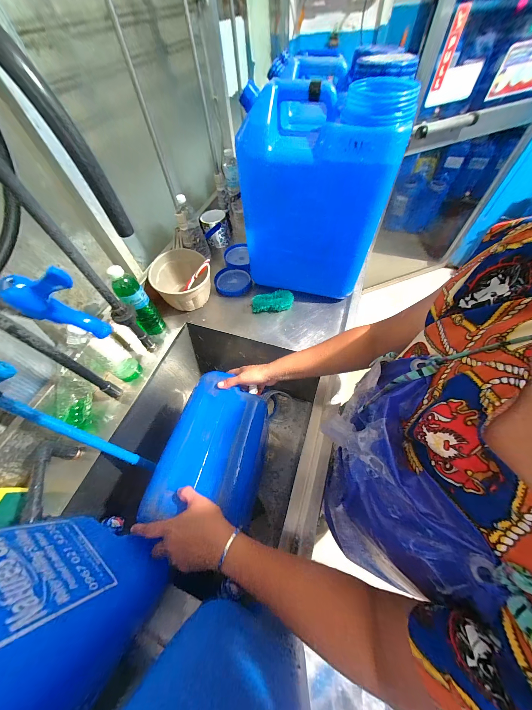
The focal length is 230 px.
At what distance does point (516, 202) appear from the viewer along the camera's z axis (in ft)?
4.97

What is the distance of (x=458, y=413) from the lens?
18.9cm

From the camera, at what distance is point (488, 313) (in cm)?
20.3

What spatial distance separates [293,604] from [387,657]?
0.322 ft

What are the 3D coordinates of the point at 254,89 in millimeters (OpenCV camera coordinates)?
(-22, -493, 426)

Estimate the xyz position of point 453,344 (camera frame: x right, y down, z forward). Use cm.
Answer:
(18.1, -1.1, 22.2)

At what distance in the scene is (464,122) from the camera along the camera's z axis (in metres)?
1.06

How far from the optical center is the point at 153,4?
32.99 inches

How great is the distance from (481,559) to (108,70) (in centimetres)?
118.7

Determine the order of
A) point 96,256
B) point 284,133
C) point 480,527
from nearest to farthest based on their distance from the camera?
1. point 480,527
2. point 284,133
3. point 96,256

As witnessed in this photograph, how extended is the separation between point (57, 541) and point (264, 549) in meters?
0.25

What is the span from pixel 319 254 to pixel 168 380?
543 millimetres

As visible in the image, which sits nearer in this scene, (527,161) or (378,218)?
(378,218)

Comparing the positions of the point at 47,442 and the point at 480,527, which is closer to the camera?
the point at 480,527

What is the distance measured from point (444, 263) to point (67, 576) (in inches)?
104.34

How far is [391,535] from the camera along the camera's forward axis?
0.22 m

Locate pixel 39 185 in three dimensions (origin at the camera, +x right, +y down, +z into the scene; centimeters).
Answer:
(-50.2, -37.6, 50.8)

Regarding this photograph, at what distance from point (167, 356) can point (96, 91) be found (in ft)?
2.81

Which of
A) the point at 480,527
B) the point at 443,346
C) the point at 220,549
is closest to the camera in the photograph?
the point at 480,527

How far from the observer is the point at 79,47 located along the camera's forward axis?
602mm

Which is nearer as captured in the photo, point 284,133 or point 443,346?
point 443,346

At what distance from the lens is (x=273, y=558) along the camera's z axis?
0.30 m

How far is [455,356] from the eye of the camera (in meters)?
0.22
